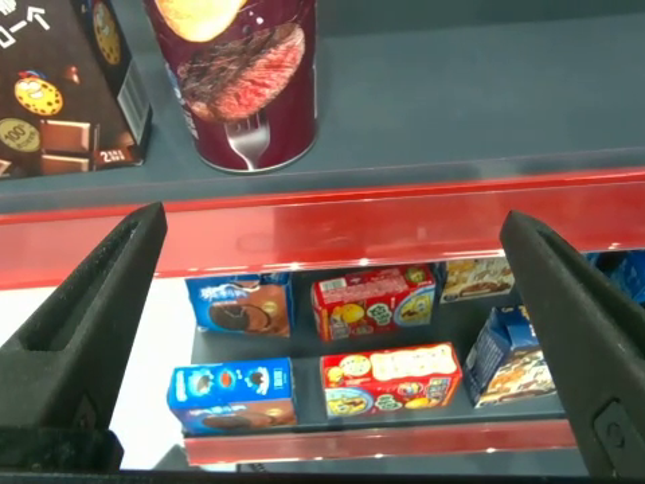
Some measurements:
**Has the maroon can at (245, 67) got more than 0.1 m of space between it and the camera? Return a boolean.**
true

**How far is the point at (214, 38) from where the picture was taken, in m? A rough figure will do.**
Looks like 0.17 m.

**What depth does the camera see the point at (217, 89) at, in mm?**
182 mm.

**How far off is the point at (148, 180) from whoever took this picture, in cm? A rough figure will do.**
Approximately 21 cm.

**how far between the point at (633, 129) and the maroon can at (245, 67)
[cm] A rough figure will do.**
Approximately 19 cm.

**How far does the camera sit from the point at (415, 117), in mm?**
It's about 236 mm away.

